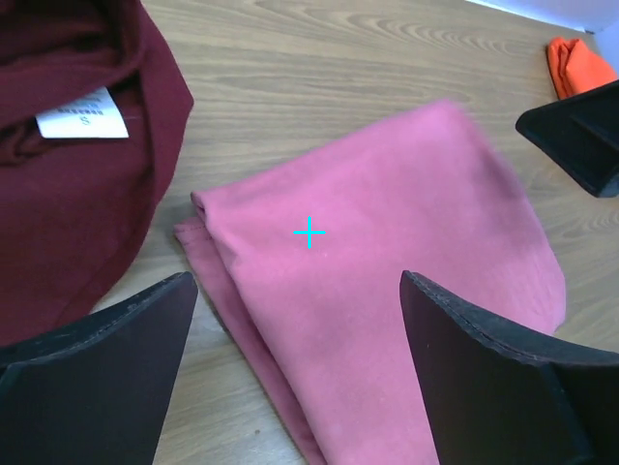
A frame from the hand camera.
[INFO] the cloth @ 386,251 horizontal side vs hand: right
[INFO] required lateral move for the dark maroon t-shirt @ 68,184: left
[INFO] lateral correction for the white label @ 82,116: left
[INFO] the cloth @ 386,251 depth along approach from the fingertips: 0.078 metres
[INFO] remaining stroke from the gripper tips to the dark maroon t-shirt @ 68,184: 0.027 metres
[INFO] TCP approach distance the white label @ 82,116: 0.047 metres
